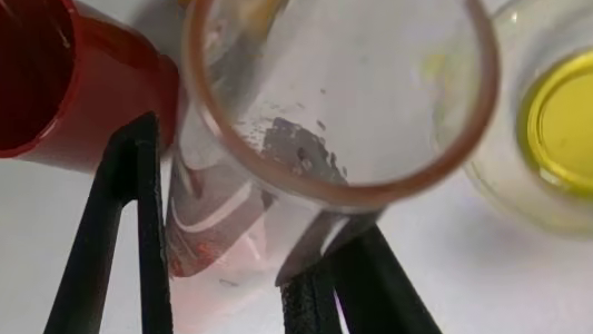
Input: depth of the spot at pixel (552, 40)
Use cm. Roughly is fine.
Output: The camera is 30 cm from the spot at pixel (552, 40).
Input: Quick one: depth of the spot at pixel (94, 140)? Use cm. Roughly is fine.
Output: Maybe 31 cm.
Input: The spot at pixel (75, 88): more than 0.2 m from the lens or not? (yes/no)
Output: Yes.
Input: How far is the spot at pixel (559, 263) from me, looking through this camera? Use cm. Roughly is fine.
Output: Maybe 29 cm.
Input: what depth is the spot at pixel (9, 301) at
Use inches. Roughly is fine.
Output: Looks like 16 in.
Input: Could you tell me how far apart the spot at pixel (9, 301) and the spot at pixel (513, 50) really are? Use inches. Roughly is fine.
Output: I'd say 12 in.
